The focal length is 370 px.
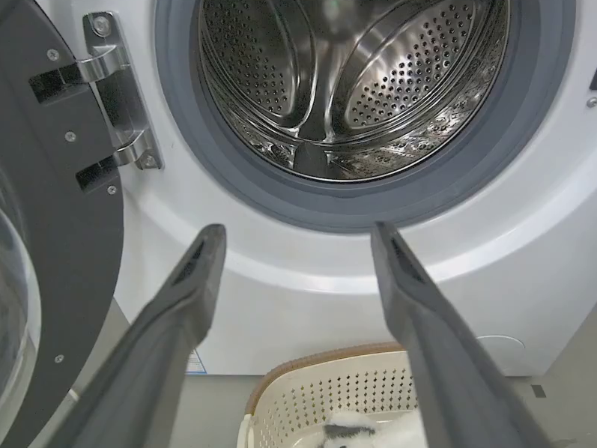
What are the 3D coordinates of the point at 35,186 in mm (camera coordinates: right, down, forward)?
(-191, -27, 259)

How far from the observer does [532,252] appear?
385 mm

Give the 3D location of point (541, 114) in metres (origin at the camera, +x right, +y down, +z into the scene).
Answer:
(0.214, -0.097, 0.311)

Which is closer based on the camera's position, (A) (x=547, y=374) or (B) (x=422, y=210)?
(B) (x=422, y=210)

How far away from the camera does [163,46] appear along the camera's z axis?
293 millimetres

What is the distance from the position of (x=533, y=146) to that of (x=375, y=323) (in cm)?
27.7

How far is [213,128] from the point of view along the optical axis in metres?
0.350

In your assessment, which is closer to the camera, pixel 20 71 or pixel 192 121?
pixel 20 71

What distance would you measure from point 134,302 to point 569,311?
0.557 metres

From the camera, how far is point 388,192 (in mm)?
416

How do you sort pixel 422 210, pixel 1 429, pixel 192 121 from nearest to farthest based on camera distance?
pixel 1 429
pixel 192 121
pixel 422 210

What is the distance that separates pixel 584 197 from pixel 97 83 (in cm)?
46.1

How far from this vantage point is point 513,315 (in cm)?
45.4

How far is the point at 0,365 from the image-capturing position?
0.810ft

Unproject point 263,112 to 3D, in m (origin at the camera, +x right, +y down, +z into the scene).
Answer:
(-0.048, -0.141, 0.458)

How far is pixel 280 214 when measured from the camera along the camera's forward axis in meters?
0.398

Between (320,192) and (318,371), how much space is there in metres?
0.235

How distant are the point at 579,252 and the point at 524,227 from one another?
69mm

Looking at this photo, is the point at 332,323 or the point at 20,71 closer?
the point at 20,71

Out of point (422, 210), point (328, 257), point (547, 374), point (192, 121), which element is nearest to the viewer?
point (192, 121)

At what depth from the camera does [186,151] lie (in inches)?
14.09

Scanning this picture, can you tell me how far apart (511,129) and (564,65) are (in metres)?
0.063

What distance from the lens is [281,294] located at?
451mm
